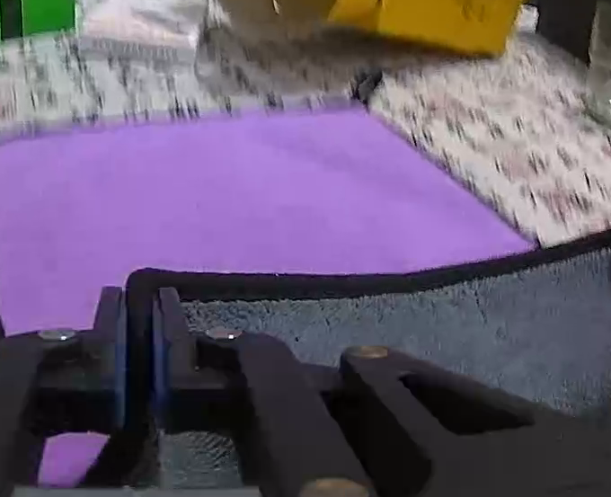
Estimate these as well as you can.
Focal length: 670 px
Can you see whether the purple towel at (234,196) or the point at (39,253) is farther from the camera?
purple towel at (234,196)
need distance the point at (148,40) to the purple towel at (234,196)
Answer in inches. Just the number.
8.7
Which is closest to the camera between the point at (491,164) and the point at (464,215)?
point at (464,215)
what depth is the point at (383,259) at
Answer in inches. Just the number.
13.4
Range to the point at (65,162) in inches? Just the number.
14.0
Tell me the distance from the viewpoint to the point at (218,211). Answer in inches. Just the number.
13.6
